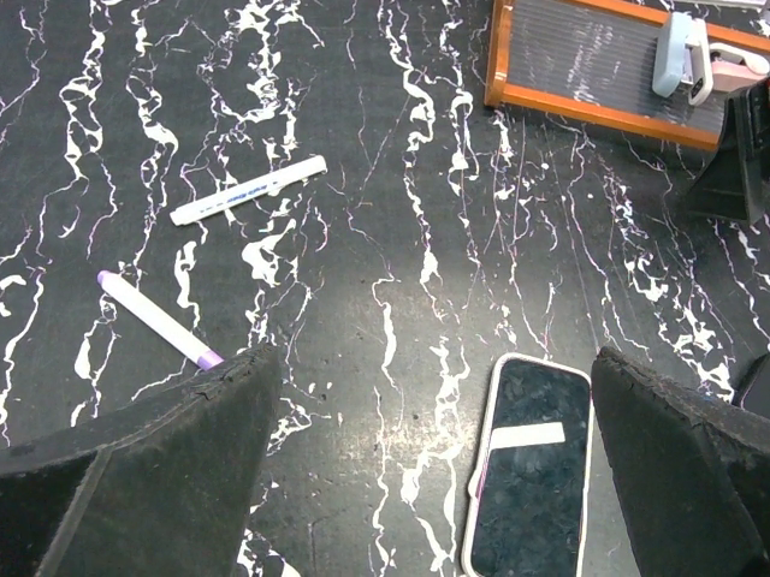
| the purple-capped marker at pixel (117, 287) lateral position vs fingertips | 21.8 cm to the left |
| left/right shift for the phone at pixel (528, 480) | 5.9 cm to the right |
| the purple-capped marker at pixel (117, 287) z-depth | 35.0 cm |
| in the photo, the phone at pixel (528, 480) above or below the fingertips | below |
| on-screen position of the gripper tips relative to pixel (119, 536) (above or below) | above |
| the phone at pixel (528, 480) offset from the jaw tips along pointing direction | 4.2 cm |
